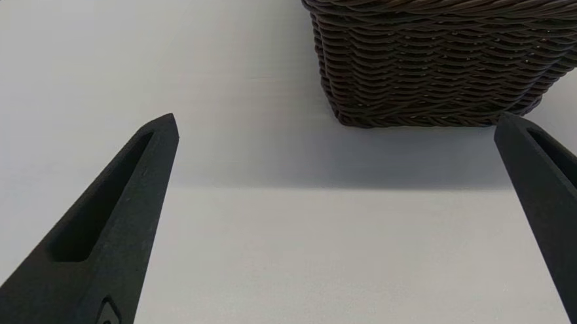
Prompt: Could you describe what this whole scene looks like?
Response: A dark brown woven basket sits on a plain, pale surface near the top right, partly cut off by the edge of the photo. Two black gripper fingers reach in from the left and right, and the surface between them is empty.

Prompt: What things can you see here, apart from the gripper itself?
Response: A dark wicker basket and a pale surface.

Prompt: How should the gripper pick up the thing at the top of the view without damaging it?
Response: Grip it gently by its rim or one wall, since woven strands can bend or snag if squeezed hard.

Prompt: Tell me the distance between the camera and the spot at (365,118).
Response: 0.276 meters.

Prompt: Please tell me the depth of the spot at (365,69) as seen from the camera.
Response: 0.235 meters.

